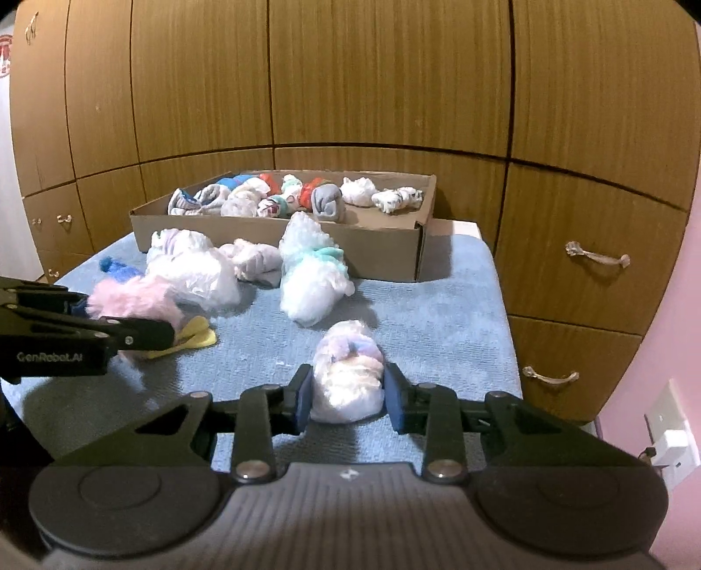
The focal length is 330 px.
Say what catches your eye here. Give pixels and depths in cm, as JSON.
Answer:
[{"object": "blue cloth", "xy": [438, 325], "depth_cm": 20.3}]

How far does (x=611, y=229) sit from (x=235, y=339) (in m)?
0.48

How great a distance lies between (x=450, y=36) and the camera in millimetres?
285

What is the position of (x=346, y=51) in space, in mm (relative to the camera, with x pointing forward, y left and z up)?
(326, 15, 321)

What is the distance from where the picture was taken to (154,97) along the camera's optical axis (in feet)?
1.35

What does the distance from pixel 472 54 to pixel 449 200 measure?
0.665ft

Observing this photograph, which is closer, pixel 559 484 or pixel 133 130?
pixel 559 484

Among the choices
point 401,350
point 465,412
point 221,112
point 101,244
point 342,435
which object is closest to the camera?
point 465,412

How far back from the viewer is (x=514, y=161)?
14.23 inches

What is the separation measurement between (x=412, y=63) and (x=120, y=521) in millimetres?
448

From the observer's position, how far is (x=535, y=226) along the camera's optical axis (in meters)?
0.39

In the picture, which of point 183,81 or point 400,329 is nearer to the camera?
point 400,329

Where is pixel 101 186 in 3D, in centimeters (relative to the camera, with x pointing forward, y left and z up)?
(55.6, 60.7, 27.5)

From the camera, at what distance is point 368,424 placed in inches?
5.13

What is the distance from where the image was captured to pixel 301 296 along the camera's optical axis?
0.608ft

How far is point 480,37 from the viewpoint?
0.905 ft

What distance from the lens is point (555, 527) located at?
0.117 feet

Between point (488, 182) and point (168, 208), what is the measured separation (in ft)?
1.31
